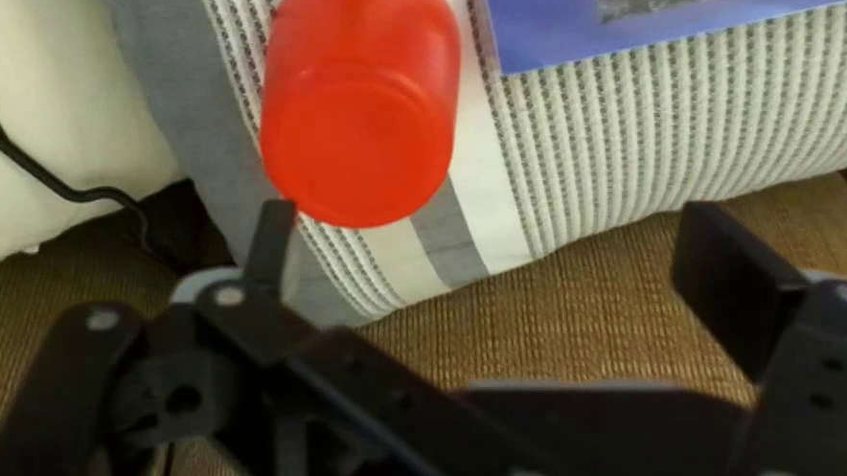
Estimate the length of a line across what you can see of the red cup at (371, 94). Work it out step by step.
Physical size ~ 5.7 cm
Endpoints: (265, 84), (456, 102)
Size in pixels = sqrt((456 - 265)**2 + (102 - 84)**2) = 192 px
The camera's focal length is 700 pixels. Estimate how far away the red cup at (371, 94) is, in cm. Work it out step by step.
Depth = focal length * physical size / size in pixels = 700 * 5.7 / 192 = 20.8 cm
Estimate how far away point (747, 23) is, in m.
0.26
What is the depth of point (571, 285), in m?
0.40
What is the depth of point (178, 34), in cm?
28.4
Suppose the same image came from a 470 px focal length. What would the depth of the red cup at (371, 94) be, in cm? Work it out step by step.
Depth = focal length * physical size / size in pixels = 470 * 5.7 / 192 = 14.0 cm
